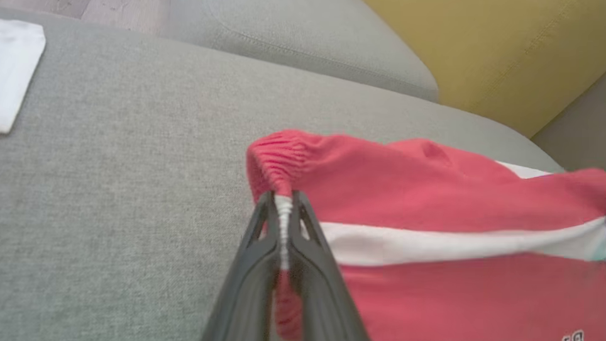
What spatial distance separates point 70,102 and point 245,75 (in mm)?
160

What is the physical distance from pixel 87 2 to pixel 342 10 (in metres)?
0.899

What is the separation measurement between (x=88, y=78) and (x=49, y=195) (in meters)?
0.104

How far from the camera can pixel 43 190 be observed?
0.135 m

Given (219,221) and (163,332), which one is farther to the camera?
(219,221)

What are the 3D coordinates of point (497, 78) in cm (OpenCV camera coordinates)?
(41.9, -19.8, 68.5)

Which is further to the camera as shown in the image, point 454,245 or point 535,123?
point 535,123

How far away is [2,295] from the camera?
0.103 metres

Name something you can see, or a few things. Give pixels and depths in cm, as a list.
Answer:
- yellow cushion (476,18): 71.4 cm

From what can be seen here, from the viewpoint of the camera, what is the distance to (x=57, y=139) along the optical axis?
156mm

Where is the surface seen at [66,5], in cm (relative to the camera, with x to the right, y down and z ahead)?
(-76.2, -53.5, 92.4)

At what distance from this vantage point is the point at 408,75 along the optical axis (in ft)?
2.150

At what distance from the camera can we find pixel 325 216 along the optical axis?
0.122m

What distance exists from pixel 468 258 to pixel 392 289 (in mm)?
54

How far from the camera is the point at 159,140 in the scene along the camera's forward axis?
185 mm

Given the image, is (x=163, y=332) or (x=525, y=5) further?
(x=525, y=5)

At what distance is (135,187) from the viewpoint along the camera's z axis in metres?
0.156

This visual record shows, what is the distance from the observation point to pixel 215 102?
0.237 meters
